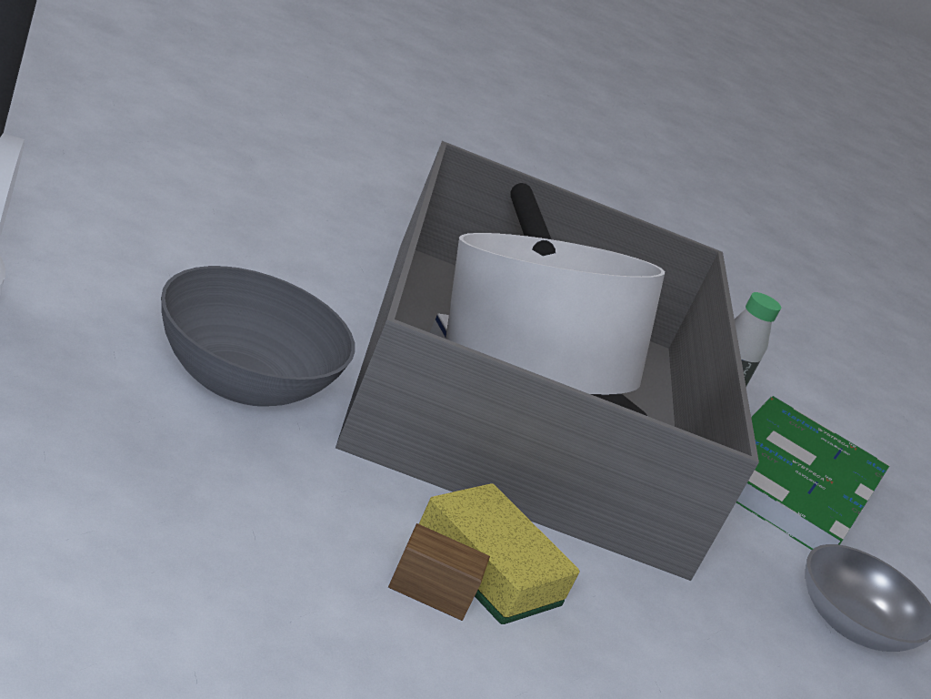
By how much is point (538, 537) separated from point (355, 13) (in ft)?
3.954

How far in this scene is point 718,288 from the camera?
1.398 meters

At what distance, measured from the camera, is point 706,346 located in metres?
1.362

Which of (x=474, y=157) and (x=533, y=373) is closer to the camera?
(x=533, y=373)

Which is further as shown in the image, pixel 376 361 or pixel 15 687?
pixel 376 361

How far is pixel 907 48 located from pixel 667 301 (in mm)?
2197

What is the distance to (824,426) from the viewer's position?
4.720 feet

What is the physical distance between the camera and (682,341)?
1.462 m

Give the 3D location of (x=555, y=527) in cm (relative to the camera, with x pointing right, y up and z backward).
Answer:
(7.0, -13.9, -114.8)

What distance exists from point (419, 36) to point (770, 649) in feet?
4.026

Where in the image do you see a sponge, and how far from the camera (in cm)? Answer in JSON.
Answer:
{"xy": [511, 548], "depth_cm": 104.3}

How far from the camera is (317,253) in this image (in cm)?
140.3

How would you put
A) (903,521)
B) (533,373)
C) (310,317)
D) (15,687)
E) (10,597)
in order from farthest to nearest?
1. (903,521)
2. (310,317)
3. (533,373)
4. (10,597)
5. (15,687)

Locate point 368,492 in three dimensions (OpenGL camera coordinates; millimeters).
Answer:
(-73, -107, -1099)

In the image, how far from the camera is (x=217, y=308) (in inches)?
47.02

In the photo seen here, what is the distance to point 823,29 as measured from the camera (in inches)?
127.33

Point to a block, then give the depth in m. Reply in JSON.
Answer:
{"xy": [439, 572], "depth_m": 0.997}

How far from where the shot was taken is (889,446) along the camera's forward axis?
1513 millimetres

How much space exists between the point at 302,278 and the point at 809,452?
501 mm
